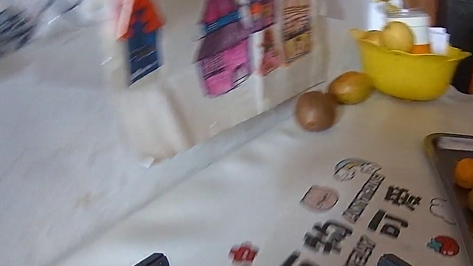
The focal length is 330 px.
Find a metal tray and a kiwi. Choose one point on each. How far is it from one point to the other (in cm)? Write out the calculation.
Metal tray: at (446, 149), depth: about 39.1 cm
Kiwi: at (317, 108), depth: about 41.2 cm
Offset across the image: about 18.3 cm
Depth offset = 41.2 - 39.1 = 2.1 cm
Total distance = sqrt(offset across the image^2 + depth offset^2) = sqrt(18.3^2 + 2.1^2) = 18.4 cm
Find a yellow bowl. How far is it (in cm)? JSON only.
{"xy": [400, 74], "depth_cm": 48.7}
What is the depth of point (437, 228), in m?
0.27
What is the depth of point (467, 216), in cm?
28.2
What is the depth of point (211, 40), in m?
0.30
